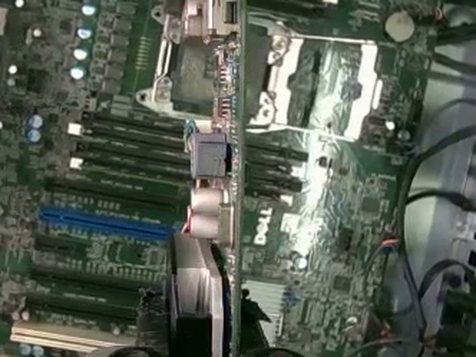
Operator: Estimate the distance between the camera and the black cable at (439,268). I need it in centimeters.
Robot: around 38.2cm
